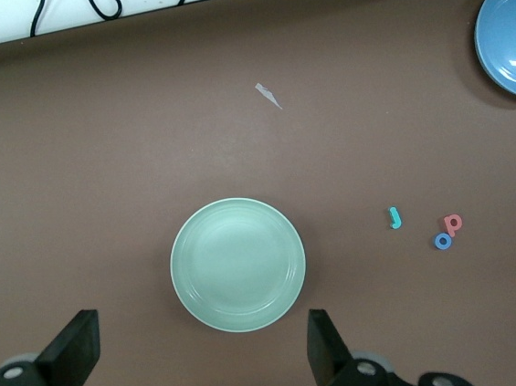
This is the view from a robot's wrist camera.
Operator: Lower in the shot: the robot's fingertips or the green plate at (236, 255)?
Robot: The robot's fingertips
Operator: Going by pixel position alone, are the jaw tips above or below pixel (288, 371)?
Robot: Above
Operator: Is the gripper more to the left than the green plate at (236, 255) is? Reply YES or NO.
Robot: YES
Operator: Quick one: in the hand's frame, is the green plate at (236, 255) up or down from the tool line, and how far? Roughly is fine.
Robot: Down: 8 centimeters
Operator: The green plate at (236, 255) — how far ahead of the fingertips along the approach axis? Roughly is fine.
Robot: About 37 centimeters
